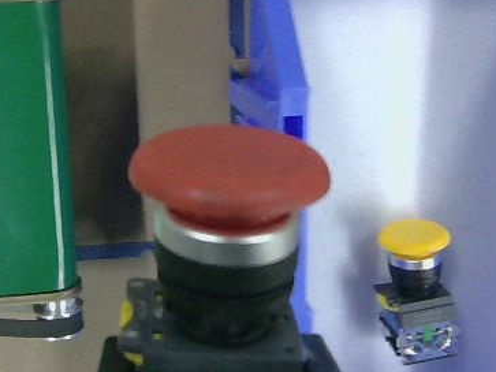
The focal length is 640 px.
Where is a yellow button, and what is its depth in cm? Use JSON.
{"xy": [413, 240], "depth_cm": 35.8}
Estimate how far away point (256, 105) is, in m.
0.305
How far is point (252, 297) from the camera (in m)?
0.136
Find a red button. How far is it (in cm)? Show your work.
Location: (224, 178)
Opposite edges: (130, 179), (328, 179)
Size in the image = 328 - 130 = 198 px
Physical size ≈ 4.3 cm
Depth = focal length × physical size / size in the image = 640 × 4.3 / 198 = 13.9 cm
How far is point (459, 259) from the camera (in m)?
0.388
